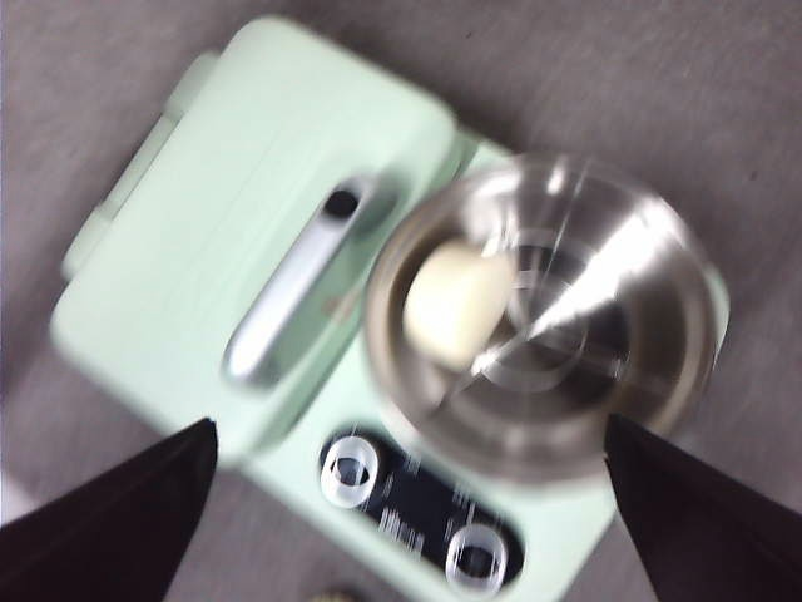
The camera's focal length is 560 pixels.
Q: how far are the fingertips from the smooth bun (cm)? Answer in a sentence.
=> The smooth bun is 13.8 centimeters away.
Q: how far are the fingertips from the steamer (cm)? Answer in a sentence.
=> The steamer is 17.7 centimeters away.
